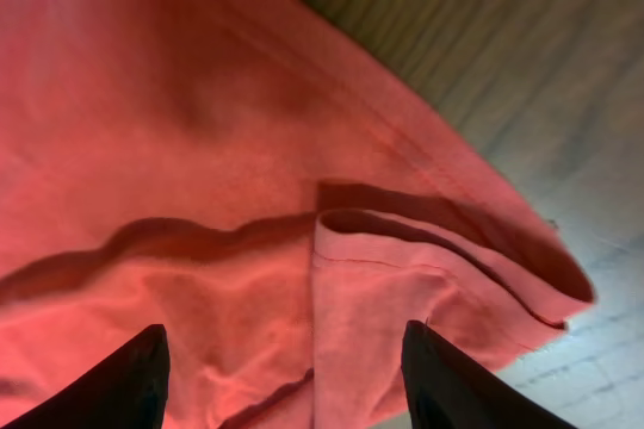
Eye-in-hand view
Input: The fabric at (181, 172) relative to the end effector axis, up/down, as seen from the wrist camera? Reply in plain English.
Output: 0.022 m up in the wrist view.
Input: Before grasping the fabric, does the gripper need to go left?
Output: yes
